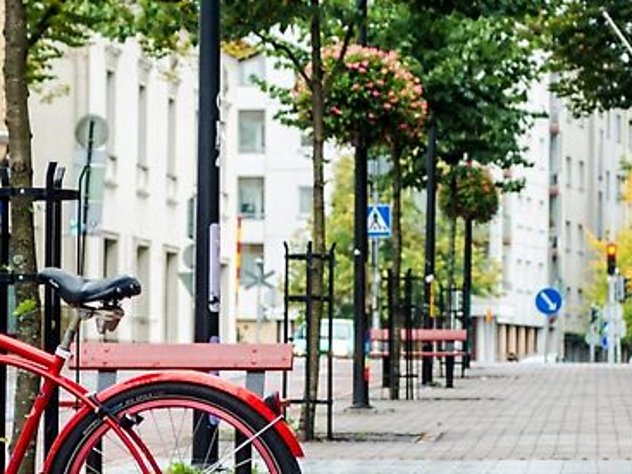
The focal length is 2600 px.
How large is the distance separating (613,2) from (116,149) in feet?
71.9

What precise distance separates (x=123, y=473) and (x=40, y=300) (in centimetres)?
315

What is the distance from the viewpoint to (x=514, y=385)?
3973cm

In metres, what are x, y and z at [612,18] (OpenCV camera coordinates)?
(5.03, -3.71, 44.36)

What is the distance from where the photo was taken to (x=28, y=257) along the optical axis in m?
11.2

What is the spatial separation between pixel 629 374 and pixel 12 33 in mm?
38101

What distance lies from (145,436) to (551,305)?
56.8 meters

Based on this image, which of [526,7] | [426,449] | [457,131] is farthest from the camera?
[457,131]

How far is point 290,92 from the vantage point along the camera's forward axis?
3486cm

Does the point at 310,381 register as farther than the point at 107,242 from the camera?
No

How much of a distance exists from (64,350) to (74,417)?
0.34m

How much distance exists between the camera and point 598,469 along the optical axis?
17491 millimetres

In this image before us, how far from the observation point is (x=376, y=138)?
27.8m

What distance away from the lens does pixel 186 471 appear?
8.49m

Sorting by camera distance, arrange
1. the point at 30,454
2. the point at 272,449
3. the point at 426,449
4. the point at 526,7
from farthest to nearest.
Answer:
the point at 526,7 → the point at 426,449 → the point at 30,454 → the point at 272,449

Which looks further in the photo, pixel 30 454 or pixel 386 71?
pixel 386 71

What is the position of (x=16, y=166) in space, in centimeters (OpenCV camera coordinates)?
(-128, -30, 1110)

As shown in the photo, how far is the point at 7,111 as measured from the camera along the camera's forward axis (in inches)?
452

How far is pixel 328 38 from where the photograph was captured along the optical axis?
29.6m

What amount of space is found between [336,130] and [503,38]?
8903 mm

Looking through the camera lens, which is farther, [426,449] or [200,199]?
[426,449]

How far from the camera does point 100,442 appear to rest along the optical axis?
27.7 feet

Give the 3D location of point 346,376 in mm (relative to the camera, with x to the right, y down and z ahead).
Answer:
(512, 2305, 42956)
